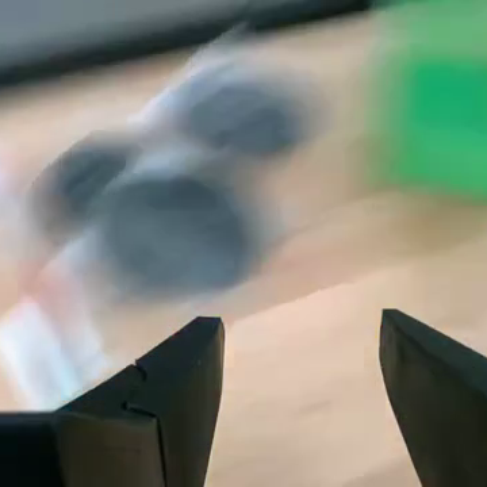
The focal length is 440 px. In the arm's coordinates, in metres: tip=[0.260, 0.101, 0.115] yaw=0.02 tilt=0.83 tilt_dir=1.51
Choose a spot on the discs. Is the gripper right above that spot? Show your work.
Discs: at (154, 222)
Spot straight below the gripper: (255, 405)
Gap right in the picture ≈ -0.066 m
Gap up in the picture ≈ 0.110 m
Picture right, in the arm's axes = (cos(yaw), sin(yaw)) = (cos(0.02), sin(0.02)) = (1.000, 0.020)
Picture up, in the arm's axes = (-sin(yaw), cos(yaw)) = (-0.020, 1.000)
Move = gap right × picture right + gap up × picture up = -0.066 × (1.000, 0.020) + 0.110 × (-0.020, 1.000) = (-0.068, 0.109) m
New position = tip + move = (0.260, 0.101) + (-0.068, 0.109) = (0.192, 0.210) m
Distance to move = √((-0.068)² + 0.109²) = 0.128 m
Lined up (within 0.02 m)? 0.128 ≥ 0.02, so no
